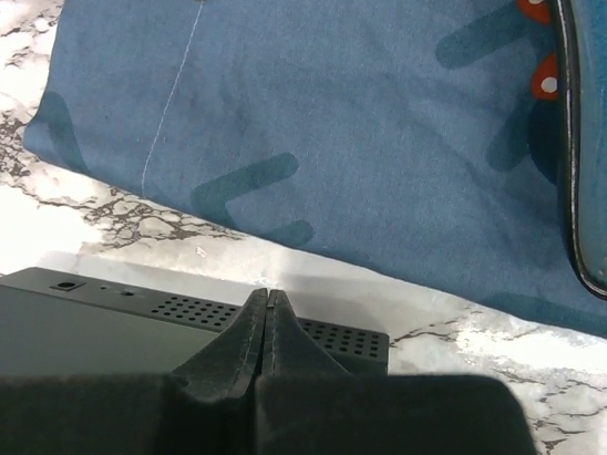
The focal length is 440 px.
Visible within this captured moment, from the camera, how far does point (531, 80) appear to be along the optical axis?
0.13 metres

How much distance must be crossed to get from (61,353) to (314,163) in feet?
0.39

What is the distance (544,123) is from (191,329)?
128 millimetres

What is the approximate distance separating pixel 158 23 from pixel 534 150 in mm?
129

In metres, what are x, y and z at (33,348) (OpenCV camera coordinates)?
(-0.105, 0.047, 0.163)

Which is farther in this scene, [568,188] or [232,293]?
[232,293]

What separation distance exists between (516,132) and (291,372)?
3.99 inches

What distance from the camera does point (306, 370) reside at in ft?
0.26

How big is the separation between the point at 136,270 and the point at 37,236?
0.05 m

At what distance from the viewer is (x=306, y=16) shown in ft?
0.46

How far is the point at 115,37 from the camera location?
0.500 ft

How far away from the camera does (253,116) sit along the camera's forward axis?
0.470 ft

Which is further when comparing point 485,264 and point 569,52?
point 485,264

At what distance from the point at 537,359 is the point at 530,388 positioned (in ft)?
0.04

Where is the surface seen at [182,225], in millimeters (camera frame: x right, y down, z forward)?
(-48, -1, 170)

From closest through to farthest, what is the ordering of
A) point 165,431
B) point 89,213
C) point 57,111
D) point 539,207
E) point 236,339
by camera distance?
point 165,431 < point 236,339 < point 539,207 < point 57,111 < point 89,213

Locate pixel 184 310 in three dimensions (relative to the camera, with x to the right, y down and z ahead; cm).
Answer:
(-4.4, 3.1, 15.7)

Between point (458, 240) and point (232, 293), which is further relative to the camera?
point (232, 293)

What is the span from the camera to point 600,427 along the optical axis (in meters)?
0.15

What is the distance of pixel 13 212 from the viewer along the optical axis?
18.5 centimetres

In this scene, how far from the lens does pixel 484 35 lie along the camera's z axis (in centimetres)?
13.3

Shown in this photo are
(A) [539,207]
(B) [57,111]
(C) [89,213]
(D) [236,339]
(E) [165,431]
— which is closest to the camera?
(E) [165,431]

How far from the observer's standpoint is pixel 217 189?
0.471ft
